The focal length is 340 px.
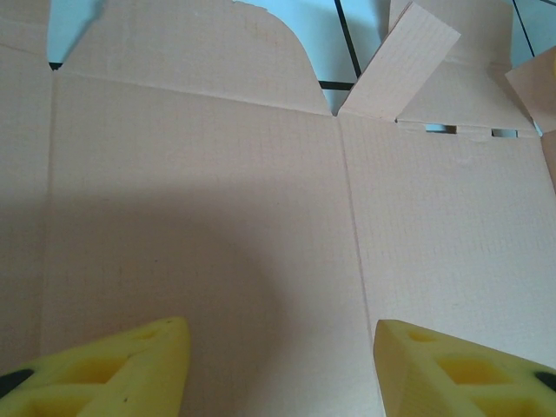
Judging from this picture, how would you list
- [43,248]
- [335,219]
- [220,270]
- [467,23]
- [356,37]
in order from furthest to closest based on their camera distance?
[467,23]
[356,37]
[335,219]
[220,270]
[43,248]

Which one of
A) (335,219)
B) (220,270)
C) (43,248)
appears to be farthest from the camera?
(335,219)

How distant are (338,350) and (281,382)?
2.5 cm

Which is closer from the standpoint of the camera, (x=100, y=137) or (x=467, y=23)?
(x=100, y=137)

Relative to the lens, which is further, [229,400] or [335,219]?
[335,219]

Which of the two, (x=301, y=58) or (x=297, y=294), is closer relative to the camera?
(x=297, y=294)

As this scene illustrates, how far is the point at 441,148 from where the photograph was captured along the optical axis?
0.580ft

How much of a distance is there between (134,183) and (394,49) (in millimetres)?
110

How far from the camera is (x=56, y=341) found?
8.5 centimetres

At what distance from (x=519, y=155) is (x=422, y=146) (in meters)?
0.089

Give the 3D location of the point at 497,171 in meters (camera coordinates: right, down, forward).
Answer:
(0.127, -0.022, 0.195)

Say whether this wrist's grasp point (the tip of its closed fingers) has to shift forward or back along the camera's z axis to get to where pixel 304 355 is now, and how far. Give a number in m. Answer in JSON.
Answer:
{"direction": "forward", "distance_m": 0.022}

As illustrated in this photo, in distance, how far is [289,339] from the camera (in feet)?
0.376

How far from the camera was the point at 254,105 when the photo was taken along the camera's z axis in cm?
13.0

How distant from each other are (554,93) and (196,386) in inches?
10.13

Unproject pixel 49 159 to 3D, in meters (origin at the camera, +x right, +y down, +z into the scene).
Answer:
(-0.062, -0.014, 0.094)

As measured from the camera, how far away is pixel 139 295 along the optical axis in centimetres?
9.6

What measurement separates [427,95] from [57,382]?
195mm

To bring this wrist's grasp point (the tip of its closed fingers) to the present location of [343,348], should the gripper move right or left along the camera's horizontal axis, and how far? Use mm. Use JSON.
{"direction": "right", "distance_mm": 23}

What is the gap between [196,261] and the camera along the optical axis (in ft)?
0.348

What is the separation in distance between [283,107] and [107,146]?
6.7 cm

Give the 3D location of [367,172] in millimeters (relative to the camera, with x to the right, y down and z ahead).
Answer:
(39, -16, 149)

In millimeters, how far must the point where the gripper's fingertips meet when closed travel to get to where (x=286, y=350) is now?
23

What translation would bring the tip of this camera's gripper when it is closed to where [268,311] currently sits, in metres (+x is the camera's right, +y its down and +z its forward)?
(-0.004, -0.001, 0.020)

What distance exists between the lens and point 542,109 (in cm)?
22.2

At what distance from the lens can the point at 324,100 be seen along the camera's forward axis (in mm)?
148

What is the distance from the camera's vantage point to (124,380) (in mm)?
62
